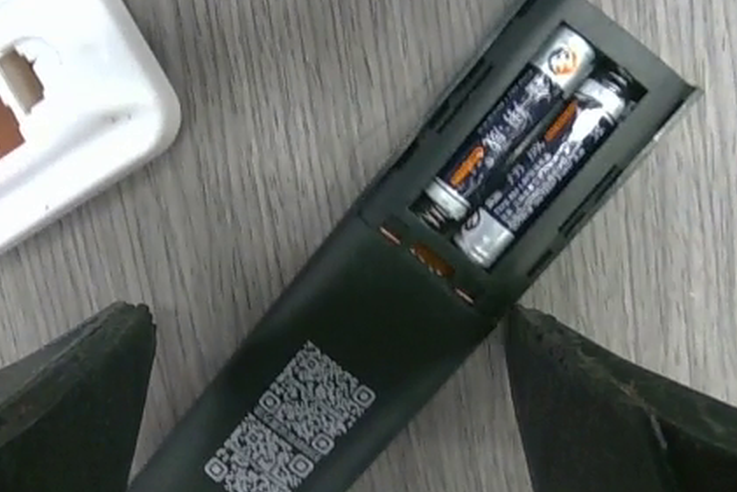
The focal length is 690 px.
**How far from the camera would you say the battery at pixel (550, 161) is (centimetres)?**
13.4 cm

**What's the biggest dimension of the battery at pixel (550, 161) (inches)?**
1.8 in

